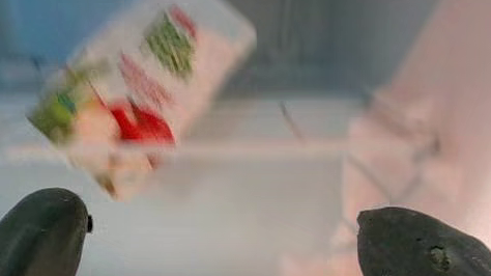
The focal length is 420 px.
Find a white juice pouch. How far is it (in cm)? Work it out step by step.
Pixel: (136, 86)
Edge pixels: (94, 37), (194, 120)
Apparent size = sqrt((194 - 94)^2 + (120 - 37)^2) = 130 px
Real size: about 6.7 cm
Depth = focal length * real size / apparent size = 420 * 6.7 / 130 = 21.6 cm
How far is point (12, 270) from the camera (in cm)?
6.5
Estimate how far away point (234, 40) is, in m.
0.228
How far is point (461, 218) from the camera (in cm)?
17.8
